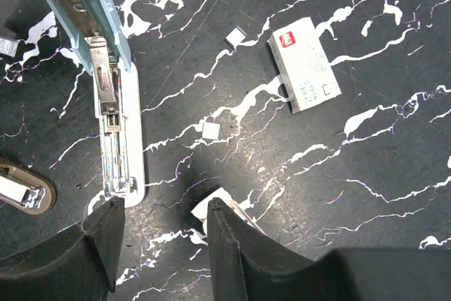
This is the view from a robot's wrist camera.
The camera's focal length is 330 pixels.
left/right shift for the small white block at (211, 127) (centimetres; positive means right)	+3.1
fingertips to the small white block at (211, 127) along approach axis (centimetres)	8.8
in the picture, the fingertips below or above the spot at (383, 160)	below
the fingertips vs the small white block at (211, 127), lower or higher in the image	lower
